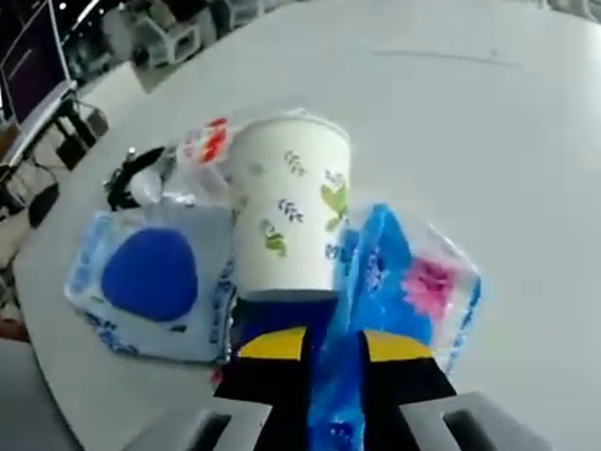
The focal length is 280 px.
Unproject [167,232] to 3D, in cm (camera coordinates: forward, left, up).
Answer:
(21.6, 10.9, -0.7)

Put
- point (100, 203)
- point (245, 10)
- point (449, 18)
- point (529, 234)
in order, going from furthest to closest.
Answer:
point (245, 10) → point (449, 18) → point (100, 203) → point (529, 234)

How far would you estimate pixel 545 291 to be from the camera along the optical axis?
0.113m

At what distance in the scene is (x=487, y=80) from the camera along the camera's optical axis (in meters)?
0.241

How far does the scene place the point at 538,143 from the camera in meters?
0.171

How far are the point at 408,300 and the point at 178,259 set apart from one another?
0.157 m

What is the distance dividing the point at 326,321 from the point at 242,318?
44mm

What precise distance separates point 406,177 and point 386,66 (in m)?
0.202

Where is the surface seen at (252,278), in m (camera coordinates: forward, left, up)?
(0.117, 0.020, -0.022)

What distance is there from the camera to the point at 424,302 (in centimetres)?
13.1

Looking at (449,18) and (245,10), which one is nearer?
(449,18)

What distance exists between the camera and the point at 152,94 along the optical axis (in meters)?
0.544

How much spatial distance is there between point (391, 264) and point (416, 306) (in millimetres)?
25

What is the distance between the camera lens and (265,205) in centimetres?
12.0

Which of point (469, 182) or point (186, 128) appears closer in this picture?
point (469, 182)

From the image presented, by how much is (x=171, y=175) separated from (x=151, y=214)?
40 millimetres

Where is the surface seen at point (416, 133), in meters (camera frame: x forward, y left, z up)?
(0.217, -0.096, 0.077)

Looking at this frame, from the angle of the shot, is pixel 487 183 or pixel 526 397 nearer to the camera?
pixel 526 397

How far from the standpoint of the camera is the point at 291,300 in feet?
0.437

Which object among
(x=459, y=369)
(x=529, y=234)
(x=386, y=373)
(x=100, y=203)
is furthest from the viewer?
(x=100, y=203)

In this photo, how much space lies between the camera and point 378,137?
226 millimetres

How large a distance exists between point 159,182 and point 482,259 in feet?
0.859

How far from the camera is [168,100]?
1.525ft
